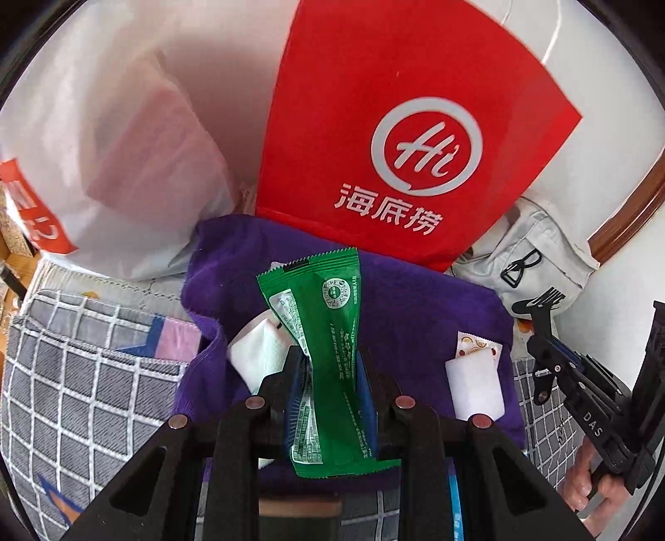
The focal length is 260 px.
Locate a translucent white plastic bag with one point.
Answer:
(124, 145)

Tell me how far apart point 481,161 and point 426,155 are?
0.156 feet

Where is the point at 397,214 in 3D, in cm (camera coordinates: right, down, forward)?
(5.9, -6.5, 20.9)

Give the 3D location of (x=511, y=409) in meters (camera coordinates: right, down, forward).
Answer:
(0.214, 0.140, 0.217)

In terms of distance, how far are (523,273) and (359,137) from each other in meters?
0.28

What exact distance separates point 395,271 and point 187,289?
7.62 inches

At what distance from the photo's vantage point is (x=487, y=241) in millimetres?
267

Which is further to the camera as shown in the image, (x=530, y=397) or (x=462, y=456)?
(x=530, y=397)

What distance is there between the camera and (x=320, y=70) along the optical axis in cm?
11.0

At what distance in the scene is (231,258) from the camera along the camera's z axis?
19.6 centimetres

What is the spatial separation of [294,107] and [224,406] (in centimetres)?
20.8

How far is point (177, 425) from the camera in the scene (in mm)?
61

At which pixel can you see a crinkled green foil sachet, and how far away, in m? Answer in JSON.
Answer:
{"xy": [323, 333], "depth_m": 0.116}

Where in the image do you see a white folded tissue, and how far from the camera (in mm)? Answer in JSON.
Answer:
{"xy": [257, 353], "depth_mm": 149}

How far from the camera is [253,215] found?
222mm

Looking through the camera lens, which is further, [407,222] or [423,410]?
[407,222]

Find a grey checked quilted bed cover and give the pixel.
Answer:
(61, 374)

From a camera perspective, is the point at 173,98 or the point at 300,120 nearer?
the point at 173,98

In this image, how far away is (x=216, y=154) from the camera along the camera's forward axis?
16.5 centimetres

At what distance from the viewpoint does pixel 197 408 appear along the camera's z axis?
0.13 meters

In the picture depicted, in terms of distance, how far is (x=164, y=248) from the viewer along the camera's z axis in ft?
0.55

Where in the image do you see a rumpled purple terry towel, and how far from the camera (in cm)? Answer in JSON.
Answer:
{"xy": [415, 316], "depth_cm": 26.5}

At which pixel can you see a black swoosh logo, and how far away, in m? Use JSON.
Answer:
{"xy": [522, 306], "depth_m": 0.299}
